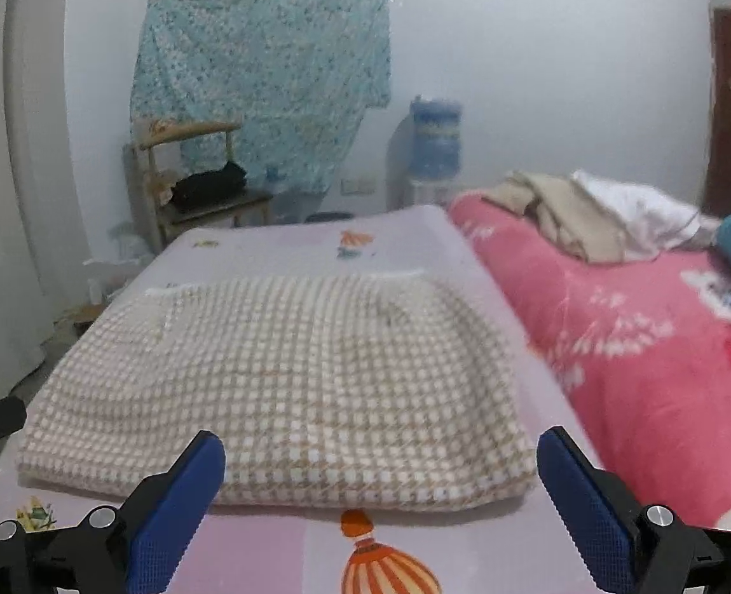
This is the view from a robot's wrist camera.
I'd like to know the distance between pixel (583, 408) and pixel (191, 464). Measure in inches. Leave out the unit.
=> 12.3
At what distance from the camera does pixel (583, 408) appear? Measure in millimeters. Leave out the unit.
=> 288
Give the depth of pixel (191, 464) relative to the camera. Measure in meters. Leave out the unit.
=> 0.084
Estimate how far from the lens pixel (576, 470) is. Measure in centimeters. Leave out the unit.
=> 7.6
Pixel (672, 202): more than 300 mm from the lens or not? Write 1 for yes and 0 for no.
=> 1
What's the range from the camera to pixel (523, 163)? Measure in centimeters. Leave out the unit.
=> 176.2
